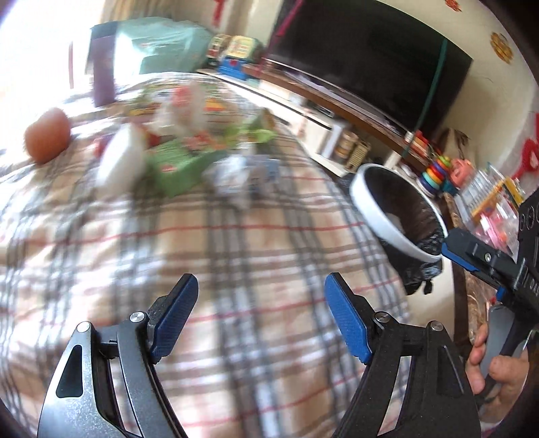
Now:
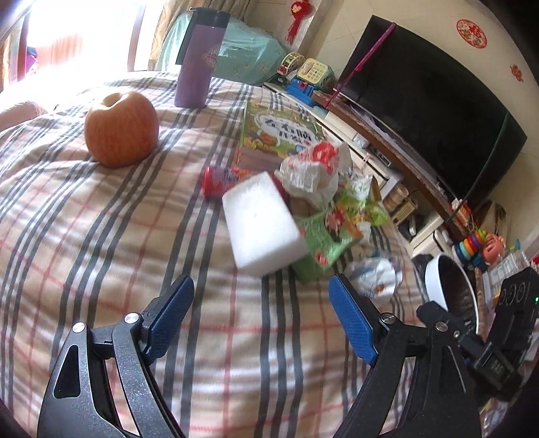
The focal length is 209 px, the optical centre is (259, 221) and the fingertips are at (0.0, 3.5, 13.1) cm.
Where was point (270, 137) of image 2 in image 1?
[156, 104]
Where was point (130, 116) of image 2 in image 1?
[48, 124]
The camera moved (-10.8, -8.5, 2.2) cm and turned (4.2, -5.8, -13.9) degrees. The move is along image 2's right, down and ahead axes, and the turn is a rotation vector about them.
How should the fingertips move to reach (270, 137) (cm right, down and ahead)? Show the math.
Same point in image 1: (156, 104)
Lens distortion: too large to triangulate
Depth ~ 28.1 cm
Right of the camera ~ 1.5 cm
Down from the camera ~ -12.0 cm
Offset = (right, down, depth) - fingertips = (1.5, -12.0, 28.1) - (0.0, 3.5, 13.1) = (1.5, -15.5, 15.0) cm
If I closed now, would that point be between the fingertips? no
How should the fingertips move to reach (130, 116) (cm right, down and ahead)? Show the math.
Same point in image 1: (48, 124)
Lens distortion: too large to triangulate
Depth ~ 16.4 cm
Right of the camera ~ -13.3 cm
Down from the camera ~ -10.9 cm
Offset = (right, down, depth) - fingertips = (-13.3, -10.9, 16.4) - (0.0, 3.5, 13.1) = (-13.3, -14.4, 3.3) cm
If I closed now, would that point be between the fingertips? no
